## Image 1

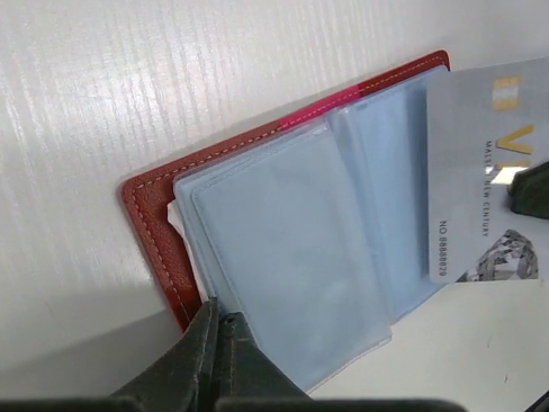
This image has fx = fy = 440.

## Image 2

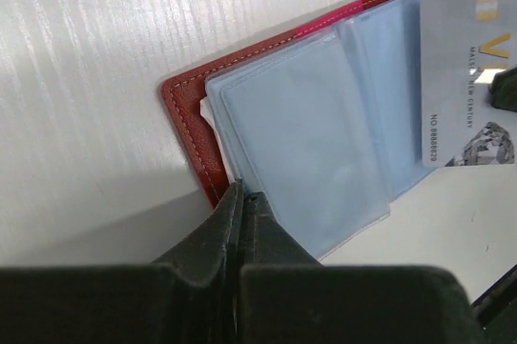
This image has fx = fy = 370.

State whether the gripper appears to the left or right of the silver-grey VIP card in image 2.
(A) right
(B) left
(B) left
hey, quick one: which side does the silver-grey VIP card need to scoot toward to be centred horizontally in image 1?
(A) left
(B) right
(A) left
